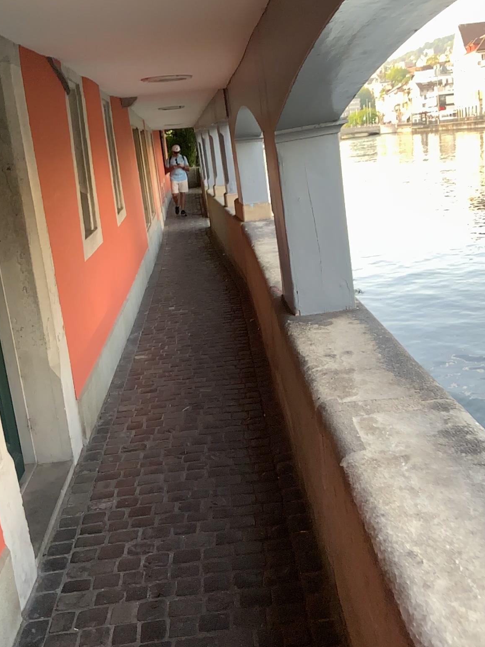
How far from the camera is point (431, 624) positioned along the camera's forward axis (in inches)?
45.7

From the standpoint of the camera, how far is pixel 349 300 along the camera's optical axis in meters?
3.16

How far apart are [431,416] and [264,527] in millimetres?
971

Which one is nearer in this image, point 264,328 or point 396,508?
point 396,508

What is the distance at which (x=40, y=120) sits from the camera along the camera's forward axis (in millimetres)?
3306

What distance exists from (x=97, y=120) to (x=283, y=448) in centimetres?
278

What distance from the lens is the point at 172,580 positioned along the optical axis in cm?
236

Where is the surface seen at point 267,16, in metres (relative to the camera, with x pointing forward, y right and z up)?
(2.47, 0.09, 1.15)

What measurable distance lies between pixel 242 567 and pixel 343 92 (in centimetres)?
174

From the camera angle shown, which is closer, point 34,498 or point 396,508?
point 396,508

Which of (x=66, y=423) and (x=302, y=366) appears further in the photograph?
(x=66, y=423)

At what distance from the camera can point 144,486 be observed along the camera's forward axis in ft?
9.98

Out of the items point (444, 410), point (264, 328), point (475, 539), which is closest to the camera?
point (475, 539)

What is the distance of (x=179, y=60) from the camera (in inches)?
152

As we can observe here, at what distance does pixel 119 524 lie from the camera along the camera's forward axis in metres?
2.75

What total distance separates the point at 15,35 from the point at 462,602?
8.67 ft

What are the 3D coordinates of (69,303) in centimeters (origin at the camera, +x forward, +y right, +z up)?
(351, -90, 11)

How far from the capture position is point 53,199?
3.42m

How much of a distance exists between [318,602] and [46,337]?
1760mm

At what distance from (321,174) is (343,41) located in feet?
4.19

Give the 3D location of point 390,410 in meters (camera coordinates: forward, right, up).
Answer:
(2.03, 0.44, -0.26)

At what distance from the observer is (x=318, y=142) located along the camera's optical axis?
297 centimetres

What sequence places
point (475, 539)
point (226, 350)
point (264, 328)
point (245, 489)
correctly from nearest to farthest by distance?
point (475, 539) < point (245, 489) < point (264, 328) < point (226, 350)
